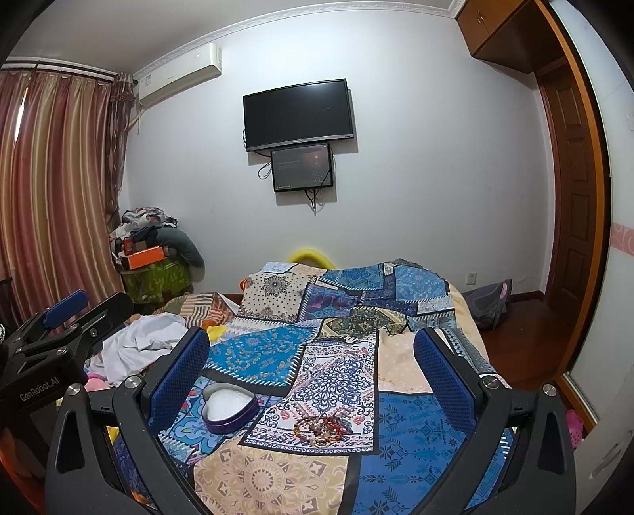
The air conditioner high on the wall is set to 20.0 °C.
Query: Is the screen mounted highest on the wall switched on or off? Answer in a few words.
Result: It looks switched off.
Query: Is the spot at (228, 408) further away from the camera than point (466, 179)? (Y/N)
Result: N
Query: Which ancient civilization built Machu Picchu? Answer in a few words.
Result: The Inca civilization
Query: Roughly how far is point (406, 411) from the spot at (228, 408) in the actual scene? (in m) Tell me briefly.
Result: My estimate is 0.28 metres.
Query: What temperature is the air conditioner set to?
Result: The air conditioner is set to 20.0 °C.
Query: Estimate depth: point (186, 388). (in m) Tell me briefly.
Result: It's 0.08 metres away.
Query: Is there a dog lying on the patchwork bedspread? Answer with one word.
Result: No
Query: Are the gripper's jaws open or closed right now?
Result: The gripper is open, with its blue-padded jaws spread wide apart.
